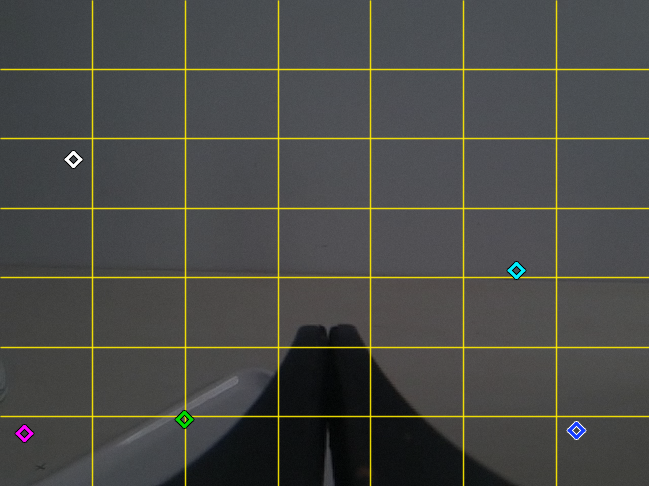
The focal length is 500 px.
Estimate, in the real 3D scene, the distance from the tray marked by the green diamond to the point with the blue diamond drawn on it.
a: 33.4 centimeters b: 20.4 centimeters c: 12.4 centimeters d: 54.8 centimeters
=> a
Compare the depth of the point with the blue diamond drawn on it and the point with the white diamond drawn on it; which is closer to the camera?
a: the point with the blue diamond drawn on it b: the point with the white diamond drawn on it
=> a
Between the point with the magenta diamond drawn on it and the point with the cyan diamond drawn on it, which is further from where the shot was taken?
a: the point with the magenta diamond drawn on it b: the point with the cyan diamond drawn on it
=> b
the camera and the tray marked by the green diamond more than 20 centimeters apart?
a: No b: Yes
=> b
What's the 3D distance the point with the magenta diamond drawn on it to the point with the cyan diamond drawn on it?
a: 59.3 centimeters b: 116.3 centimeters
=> a
